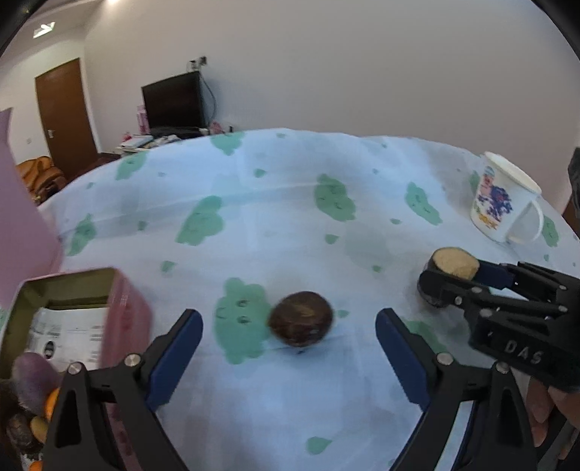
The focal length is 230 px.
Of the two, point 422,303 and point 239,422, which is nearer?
point 239,422

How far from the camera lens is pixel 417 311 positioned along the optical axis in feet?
0.502

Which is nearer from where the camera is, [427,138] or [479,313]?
[479,313]

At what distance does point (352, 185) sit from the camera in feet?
0.881

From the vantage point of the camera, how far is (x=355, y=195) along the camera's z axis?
264 millimetres

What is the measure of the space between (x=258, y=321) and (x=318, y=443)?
92 millimetres

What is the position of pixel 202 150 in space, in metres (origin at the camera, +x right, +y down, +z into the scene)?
(-0.105, -0.104, 0.251)

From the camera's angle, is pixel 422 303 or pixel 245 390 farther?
pixel 422 303

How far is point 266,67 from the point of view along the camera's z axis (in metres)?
1.095

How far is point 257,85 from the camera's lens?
3.936ft

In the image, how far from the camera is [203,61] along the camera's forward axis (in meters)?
1.213

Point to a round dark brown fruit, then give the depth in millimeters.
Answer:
[300, 324], 125 millimeters

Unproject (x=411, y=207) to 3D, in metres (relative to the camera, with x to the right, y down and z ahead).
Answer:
(0.153, -0.037, 0.261)

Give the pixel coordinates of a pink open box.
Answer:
(74,329)

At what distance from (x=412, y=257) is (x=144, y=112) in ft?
7.861

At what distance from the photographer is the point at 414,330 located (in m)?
0.141

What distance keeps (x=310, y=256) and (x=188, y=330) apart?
12.6cm

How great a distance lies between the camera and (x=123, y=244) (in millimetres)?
206

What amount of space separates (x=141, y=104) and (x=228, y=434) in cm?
252.1
